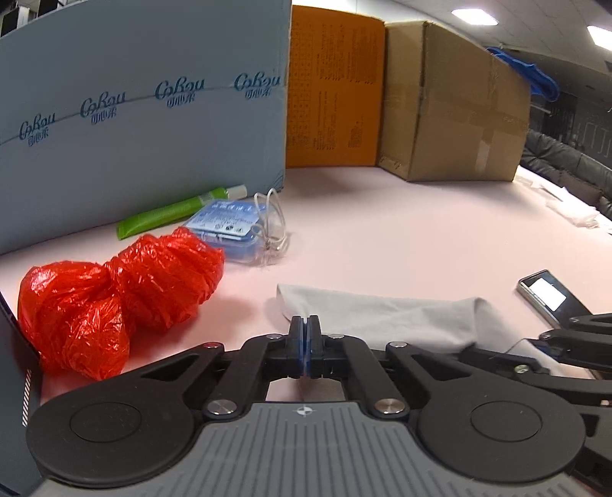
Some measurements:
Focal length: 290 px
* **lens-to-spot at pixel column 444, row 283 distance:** 22.2 cm.
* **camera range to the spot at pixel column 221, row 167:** 31.2 cm.
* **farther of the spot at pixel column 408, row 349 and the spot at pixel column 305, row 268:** The spot at pixel column 305, row 268.
